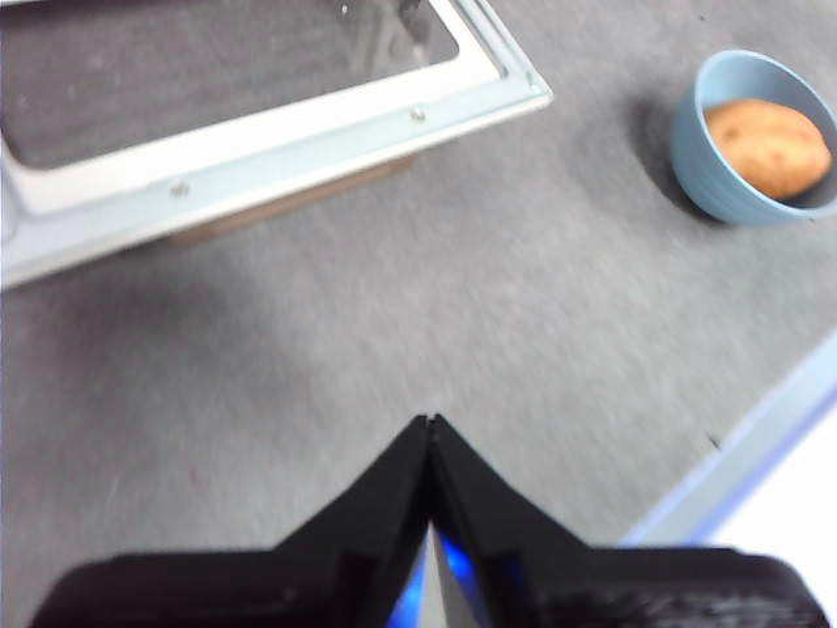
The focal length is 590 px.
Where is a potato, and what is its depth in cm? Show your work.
Location: (774, 147)
Endpoints: (739, 100), (806, 190)
Size in pixels = √((806 − 739)² + (190 − 100)²) = 112 px
Real size ≈ 7.2 cm
Depth = focal length × real size / size in pixels = 590 × 7.2 / 112 = 37.9 cm
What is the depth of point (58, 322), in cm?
26.3
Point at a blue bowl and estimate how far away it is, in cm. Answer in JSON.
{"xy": [730, 75], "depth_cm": 40.0}
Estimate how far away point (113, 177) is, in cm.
25.0
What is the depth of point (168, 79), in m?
0.320
